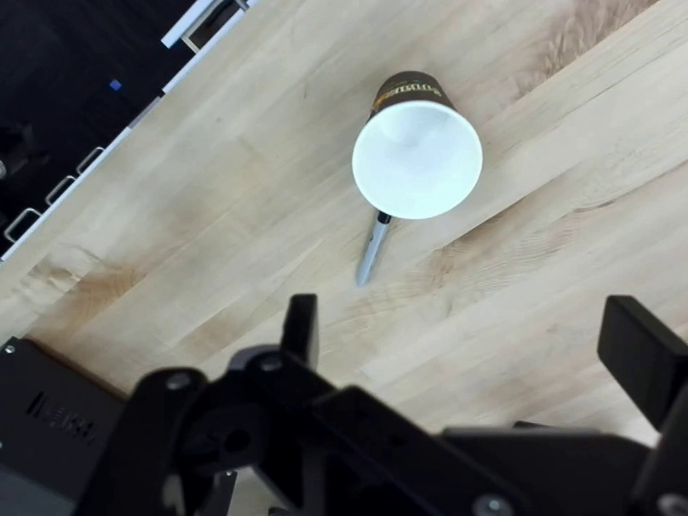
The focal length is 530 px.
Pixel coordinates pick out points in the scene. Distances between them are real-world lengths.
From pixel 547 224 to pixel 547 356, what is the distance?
0.190 metres

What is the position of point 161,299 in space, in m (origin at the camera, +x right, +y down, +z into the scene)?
(-0.202, 0.046, 0.592)

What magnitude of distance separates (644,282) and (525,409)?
0.233 metres

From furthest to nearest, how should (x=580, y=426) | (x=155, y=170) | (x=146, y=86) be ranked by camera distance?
(x=580, y=426)
(x=155, y=170)
(x=146, y=86)

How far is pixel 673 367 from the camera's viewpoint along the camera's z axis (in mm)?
123

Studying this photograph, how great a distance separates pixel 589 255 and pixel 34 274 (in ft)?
1.928

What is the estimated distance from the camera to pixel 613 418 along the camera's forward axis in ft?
2.219

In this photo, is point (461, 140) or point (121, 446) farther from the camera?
point (461, 140)

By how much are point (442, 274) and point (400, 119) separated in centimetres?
17.9

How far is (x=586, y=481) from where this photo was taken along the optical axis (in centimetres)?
8.3

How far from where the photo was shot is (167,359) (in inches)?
25.75

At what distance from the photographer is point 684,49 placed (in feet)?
1.319

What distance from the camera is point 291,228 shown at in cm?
52.4

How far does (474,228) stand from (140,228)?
0.333 m

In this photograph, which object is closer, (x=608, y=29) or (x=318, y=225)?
(x=608, y=29)

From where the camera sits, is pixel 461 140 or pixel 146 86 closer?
pixel 461 140

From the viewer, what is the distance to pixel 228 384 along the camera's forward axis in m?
0.116

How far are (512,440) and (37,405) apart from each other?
660 millimetres

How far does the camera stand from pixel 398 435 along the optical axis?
3.39 inches

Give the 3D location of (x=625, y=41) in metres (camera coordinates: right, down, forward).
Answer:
(0.219, -0.169, 0.402)

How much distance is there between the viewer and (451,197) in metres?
0.379

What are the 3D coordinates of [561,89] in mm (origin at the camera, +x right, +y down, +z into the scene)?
(179, -139, 426)

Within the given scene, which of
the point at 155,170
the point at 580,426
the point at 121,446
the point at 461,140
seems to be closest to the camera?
the point at 121,446
